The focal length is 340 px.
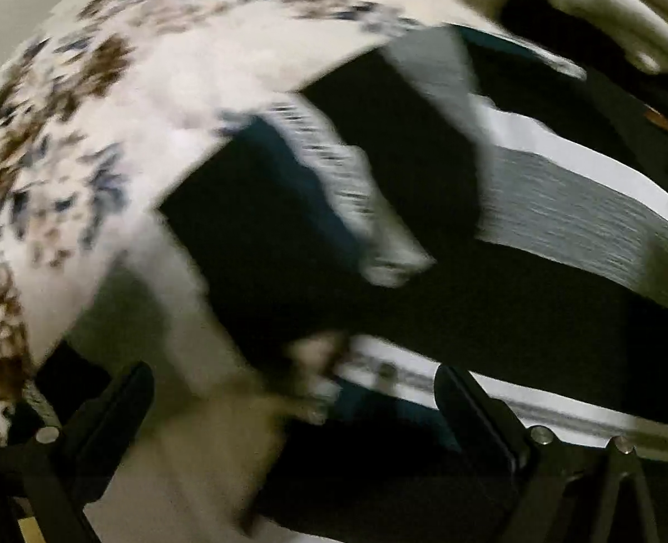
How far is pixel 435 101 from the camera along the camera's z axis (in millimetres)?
200

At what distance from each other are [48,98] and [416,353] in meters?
0.50

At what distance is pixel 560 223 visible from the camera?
0.17 metres

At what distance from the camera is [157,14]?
29.5 cm

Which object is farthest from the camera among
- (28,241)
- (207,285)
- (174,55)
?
(174,55)

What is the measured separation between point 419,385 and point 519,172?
141 mm

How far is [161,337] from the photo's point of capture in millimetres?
178

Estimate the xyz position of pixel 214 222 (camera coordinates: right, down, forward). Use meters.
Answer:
(-0.069, -0.028, 0.188)

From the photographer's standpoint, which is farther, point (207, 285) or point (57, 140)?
point (57, 140)

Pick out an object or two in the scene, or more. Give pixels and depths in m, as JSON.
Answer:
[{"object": "floral bedspread", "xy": [112, 119], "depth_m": 0.243}]

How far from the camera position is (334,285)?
17.4 centimetres

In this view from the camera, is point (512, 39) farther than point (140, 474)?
Yes

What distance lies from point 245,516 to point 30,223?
1.015 feet

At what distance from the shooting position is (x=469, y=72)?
206 mm

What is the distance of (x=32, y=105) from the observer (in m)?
0.28

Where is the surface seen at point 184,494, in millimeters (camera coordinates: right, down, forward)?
(-83, 133, 155)

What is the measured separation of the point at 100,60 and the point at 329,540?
506mm

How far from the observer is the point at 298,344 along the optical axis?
169 mm
